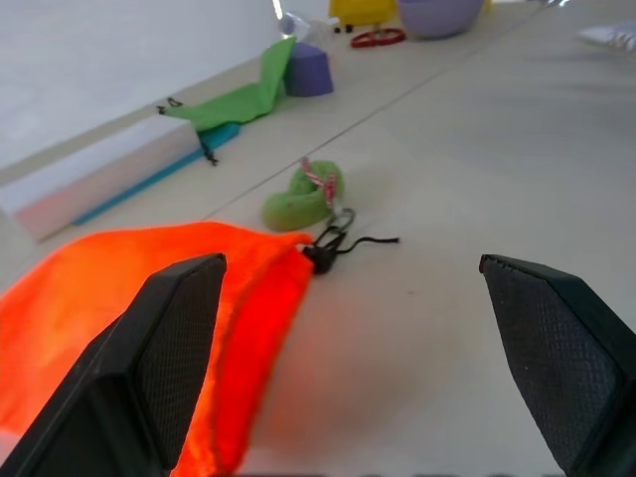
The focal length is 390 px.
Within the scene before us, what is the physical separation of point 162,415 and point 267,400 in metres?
0.126

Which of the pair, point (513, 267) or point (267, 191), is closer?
point (513, 267)

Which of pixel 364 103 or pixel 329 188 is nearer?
pixel 329 188

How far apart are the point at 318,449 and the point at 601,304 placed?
0.127m

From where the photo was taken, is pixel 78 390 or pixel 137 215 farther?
pixel 137 215

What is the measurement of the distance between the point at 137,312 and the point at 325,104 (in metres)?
0.435

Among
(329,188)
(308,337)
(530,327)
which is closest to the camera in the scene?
(530,327)

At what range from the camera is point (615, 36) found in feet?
1.359

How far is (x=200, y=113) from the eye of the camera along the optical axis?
1.649 feet

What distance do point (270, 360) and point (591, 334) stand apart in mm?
156

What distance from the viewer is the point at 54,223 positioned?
1.156 feet

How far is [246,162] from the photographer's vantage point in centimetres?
39.1

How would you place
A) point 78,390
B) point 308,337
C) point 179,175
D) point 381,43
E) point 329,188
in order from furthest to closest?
point 381,43
point 179,175
point 329,188
point 308,337
point 78,390

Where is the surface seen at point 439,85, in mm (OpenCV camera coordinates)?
(136, -173, 438)

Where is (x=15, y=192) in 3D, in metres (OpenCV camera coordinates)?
(-0.284, -0.045, 0.364)

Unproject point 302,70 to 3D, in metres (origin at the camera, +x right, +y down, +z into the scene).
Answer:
(-0.019, -0.210, 0.482)

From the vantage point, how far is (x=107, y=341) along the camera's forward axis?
0.064 metres

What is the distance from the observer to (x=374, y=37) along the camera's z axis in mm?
649

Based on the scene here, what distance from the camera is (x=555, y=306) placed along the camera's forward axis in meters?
0.073

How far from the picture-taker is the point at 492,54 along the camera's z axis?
1.594 feet

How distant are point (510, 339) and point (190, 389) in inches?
2.79

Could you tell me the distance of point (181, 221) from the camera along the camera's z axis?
0.329 meters

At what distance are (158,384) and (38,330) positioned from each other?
18.5 cm
